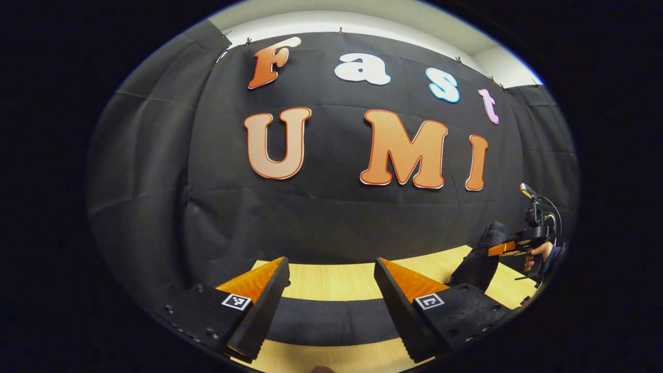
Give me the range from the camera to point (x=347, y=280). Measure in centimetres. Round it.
55

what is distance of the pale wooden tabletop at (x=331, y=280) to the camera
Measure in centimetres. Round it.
55

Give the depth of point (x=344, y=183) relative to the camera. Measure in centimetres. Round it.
60

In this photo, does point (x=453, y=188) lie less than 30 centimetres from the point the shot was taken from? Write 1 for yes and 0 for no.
0

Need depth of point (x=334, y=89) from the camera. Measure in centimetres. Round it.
53

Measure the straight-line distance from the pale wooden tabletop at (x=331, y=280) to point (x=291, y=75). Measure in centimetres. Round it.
94

